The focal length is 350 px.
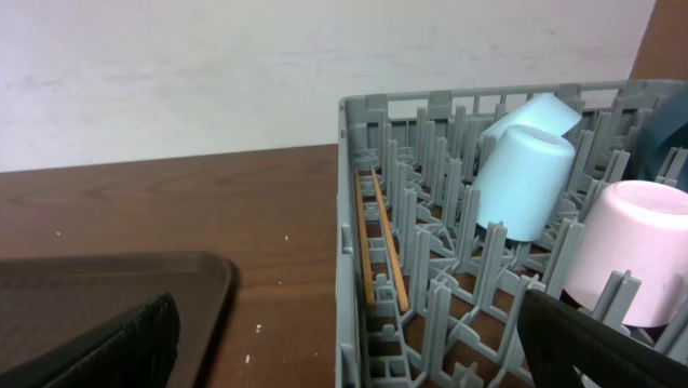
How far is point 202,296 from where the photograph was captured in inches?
12.70

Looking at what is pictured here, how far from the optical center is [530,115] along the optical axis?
36.9 centimetres

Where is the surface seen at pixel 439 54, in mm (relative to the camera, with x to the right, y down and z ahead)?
(151, -221, 555)

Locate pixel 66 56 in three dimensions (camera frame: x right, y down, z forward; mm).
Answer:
(-418, -207, 518)

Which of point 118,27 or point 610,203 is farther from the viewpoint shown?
point 118,27

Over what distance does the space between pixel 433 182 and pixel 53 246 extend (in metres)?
0.448

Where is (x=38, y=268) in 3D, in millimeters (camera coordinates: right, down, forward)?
(-319, 78, 359)

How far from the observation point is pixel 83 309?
1.032 ft

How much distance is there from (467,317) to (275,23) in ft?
1.544

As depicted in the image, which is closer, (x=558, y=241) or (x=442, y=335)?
(x=442, y=335)

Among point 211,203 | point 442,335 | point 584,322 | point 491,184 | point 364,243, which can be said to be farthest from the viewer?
point 211,203

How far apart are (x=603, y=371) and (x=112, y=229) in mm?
490

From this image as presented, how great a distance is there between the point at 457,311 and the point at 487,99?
353 mm

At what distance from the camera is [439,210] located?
0.420 m

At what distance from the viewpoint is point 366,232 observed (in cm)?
38.6

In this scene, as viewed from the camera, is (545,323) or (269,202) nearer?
(545,323)

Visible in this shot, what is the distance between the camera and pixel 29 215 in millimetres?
460

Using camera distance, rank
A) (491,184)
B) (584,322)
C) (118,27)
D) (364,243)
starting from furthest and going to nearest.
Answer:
(118,27) → (364,243) → (491,184) → (584,322)

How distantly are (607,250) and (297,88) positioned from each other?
1.522 feet

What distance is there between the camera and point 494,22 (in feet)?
1.764

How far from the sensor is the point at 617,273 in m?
0.196

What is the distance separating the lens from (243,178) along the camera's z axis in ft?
1.722
